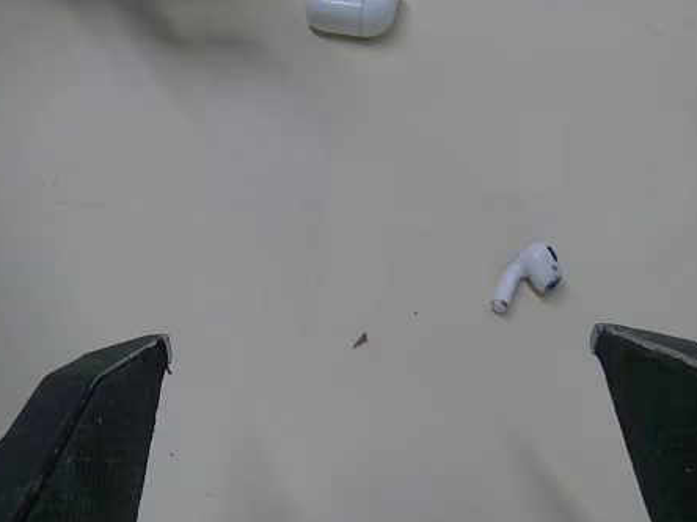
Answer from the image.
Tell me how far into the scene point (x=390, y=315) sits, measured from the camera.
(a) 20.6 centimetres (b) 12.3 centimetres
a

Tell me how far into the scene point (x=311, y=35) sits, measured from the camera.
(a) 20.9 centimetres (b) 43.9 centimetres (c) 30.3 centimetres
c

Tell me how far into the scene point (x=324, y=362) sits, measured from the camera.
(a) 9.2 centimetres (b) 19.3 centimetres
b

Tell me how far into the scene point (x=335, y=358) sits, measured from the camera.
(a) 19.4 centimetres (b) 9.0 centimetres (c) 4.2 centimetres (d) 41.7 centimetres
a

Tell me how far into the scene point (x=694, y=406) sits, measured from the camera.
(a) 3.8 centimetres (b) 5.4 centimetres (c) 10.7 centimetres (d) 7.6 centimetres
d

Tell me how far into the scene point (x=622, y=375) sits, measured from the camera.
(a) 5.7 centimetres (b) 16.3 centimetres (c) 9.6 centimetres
c

